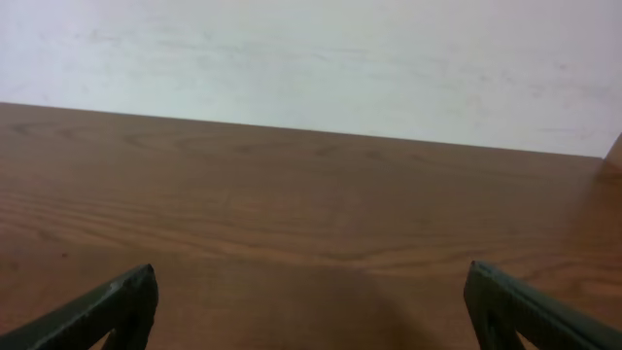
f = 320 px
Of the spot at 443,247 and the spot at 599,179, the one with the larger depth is the spot at 599,179.
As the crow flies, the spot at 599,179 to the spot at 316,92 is 50.6 centimeters.
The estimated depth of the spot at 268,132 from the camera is 58.6 centimeters.
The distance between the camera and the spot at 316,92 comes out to 56.6 centimeters.
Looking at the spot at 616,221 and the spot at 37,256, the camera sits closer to the spot at 37,256.
